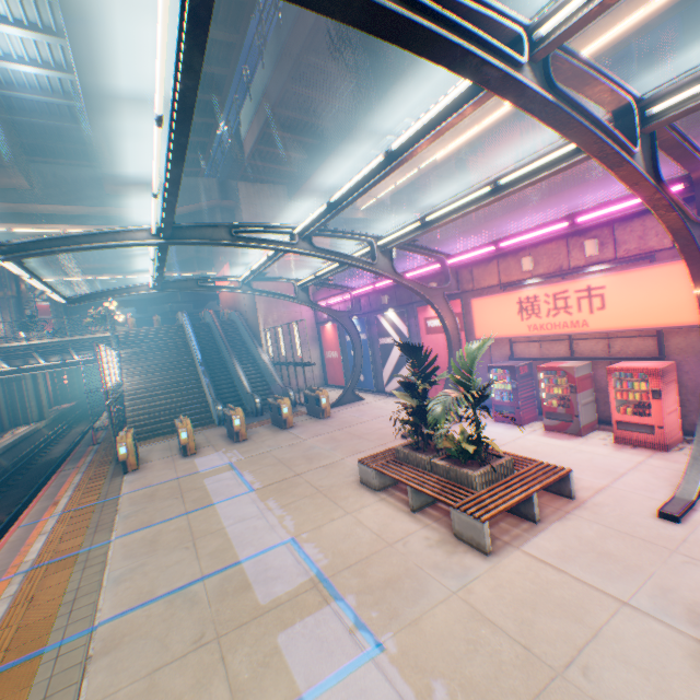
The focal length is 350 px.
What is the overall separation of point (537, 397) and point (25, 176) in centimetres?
2579

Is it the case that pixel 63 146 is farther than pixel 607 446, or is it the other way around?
pixel 63 146

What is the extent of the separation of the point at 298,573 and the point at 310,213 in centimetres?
2505

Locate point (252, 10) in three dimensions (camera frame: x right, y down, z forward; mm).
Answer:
(-3385, -11742, 12102)

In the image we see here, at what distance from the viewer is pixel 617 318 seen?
31.0 ft

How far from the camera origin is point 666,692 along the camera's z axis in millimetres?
3406

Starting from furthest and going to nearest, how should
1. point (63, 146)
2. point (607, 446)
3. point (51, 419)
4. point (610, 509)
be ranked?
point (51, 419) → point (63, 146) → point (607, 446) → point (610, 509)

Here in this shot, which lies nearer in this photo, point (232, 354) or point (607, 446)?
point (607, 446)

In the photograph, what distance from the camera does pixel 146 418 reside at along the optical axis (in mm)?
18344

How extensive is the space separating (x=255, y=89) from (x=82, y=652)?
22917mm

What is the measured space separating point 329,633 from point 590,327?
1000cm

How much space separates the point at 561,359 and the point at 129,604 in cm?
1222

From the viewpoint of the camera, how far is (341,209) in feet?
27.0

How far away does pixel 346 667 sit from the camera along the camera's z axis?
4.12m

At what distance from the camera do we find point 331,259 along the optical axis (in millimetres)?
10805

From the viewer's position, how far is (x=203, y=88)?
15.7 metres

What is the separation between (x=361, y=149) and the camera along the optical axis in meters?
19.6

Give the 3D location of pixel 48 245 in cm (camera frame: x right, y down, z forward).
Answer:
(-640, -222, 743)

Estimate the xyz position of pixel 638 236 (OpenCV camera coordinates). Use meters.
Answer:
(7.40, -2.91, 8.99)

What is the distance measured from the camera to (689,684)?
3.45 metres

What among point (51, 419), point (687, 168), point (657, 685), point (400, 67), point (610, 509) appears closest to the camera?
point (657, 685)

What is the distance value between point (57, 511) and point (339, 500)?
27.7 feet

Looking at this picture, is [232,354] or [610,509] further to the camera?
[232,354]
